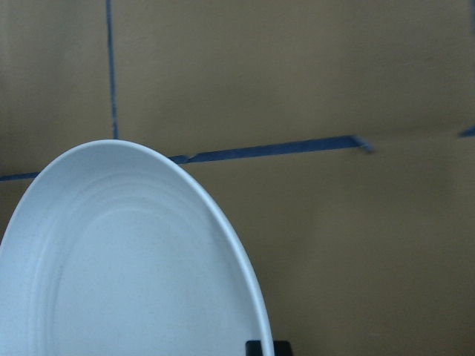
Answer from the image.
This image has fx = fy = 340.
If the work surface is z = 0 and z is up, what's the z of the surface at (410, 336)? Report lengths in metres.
0.000 metres
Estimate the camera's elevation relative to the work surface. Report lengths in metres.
0.267 metres
